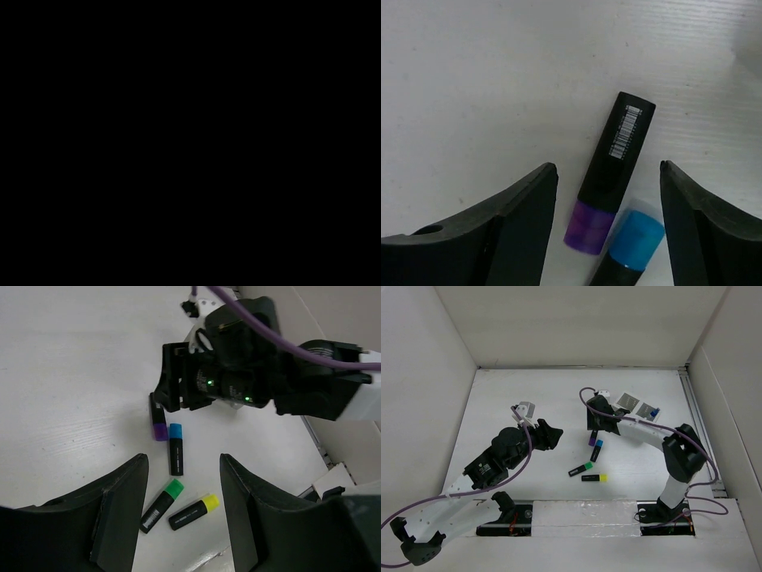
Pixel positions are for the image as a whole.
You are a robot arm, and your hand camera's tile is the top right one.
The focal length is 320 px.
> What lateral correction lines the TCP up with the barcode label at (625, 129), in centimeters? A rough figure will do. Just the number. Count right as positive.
+1
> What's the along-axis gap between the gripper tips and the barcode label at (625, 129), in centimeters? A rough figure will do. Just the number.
4
